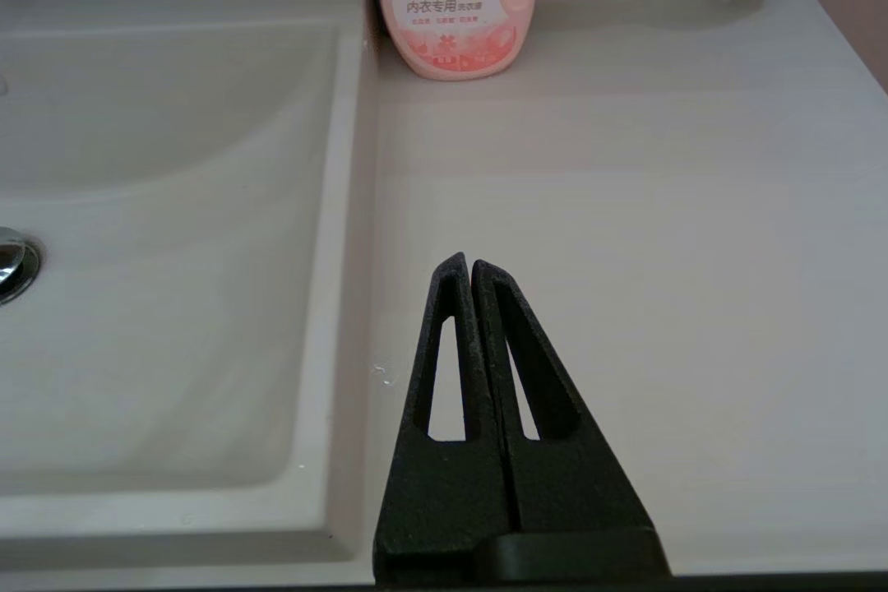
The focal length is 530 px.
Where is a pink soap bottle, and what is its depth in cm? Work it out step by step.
Pixel: (456, 35)
Edges: (393, 40), (524, 40)
Apparent span = 524 - 393 = 131 px
Real span ≈ 7.4 cm
Distance from the camera = focal length × real span / apparent span = 530 × 7.4 / 131 = 29.9 cm
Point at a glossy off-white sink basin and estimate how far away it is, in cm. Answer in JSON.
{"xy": [135, 404], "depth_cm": 25.4}
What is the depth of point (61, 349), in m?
0.27
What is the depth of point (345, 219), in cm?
20.5
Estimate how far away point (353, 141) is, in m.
0.23
